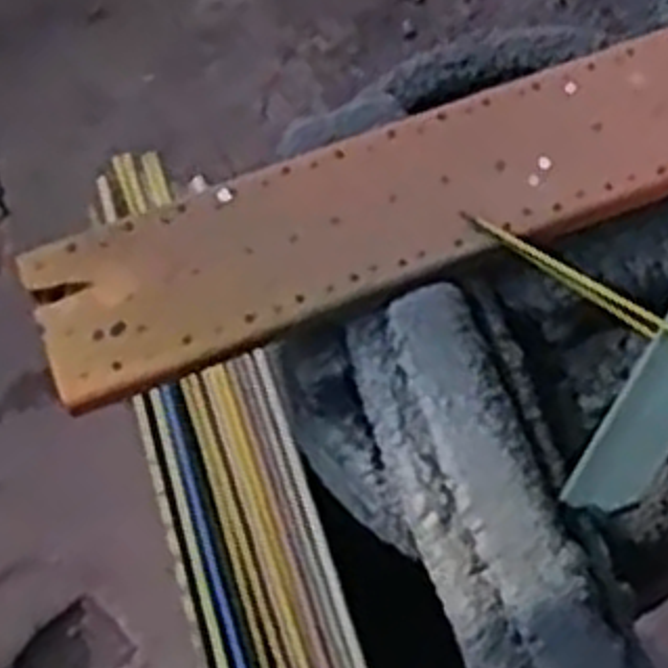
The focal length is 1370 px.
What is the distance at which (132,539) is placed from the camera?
1572 mm

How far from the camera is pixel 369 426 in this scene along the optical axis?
0.695m

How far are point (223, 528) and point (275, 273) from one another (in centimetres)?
22.5

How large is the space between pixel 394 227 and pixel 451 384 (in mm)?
90

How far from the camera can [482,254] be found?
2.311 feet

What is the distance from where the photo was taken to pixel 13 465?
5.139ft

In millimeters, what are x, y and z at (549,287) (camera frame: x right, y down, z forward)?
(113, -24, 716)

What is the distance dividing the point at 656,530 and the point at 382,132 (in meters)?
0.248

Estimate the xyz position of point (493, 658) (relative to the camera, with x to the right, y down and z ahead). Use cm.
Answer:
(7.4, 14.9, 63.9)

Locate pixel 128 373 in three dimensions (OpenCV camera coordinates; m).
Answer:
(-0.100, 0.019, 0.682)

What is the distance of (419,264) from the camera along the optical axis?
68.9 cm

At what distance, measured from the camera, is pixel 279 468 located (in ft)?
2.795

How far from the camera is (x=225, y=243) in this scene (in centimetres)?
70.1

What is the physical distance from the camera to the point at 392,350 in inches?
26.91

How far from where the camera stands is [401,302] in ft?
2.253

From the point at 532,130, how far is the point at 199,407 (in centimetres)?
27.0
